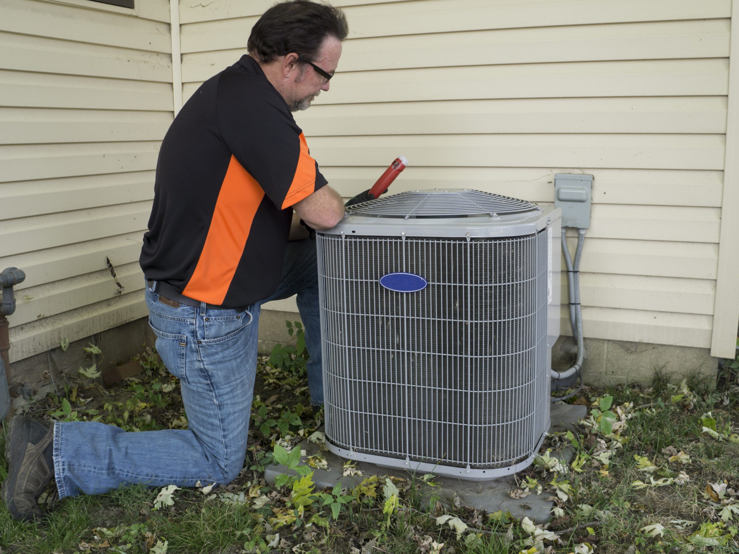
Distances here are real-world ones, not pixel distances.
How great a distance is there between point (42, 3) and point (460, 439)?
106 inches

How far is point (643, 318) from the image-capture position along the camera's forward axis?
3155mm

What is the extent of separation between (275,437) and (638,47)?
7.86 ft

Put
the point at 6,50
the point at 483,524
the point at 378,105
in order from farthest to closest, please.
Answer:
the point at 378,105, the point at 6,50, the point at 483,524

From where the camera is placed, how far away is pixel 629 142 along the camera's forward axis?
298 centimetres

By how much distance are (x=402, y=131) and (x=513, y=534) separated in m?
2.05

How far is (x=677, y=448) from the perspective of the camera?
2636 millimetres

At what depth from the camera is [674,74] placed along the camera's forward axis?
113 inches

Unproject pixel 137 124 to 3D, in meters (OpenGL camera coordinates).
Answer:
(-1.30, 0.85, -3.57)

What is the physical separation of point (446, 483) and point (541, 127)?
5.75 feet

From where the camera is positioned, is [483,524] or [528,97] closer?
[483,524]

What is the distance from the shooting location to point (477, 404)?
2238 millimetres

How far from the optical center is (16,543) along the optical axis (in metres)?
2.13

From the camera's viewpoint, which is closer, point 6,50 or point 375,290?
point 375,290

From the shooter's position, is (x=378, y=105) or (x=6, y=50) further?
(x=378, y=105)

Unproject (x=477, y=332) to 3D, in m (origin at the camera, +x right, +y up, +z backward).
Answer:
(0.37, -0.19, -2.17)

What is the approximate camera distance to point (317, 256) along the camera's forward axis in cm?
236

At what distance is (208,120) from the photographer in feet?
7.03

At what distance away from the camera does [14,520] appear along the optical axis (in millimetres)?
2211

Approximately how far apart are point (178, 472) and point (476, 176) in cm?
198

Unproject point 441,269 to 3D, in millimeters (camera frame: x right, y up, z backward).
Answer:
(244, 25, -2158)

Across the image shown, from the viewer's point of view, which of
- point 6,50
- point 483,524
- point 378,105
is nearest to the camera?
point 483,524

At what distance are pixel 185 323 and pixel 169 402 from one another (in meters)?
1.11
